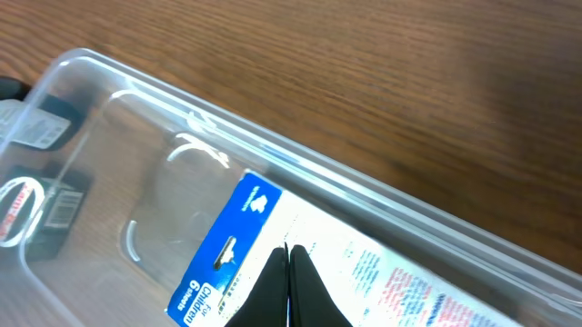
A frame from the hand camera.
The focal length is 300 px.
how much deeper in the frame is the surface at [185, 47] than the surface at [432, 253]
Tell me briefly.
Close to 0.089m.
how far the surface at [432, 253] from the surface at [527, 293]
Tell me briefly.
Roughly 0.050m.
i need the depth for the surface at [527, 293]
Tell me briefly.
The surface at [527, 293] sits about 0.160m away.
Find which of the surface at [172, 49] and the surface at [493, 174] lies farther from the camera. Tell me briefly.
The surface at [172, 49] is the more distant one.
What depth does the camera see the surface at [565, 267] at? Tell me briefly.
Somewhere near 0.159m.
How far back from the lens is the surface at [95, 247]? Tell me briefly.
0.237m from the camera.
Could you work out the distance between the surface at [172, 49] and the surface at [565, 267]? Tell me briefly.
Best guess: 0.321m.
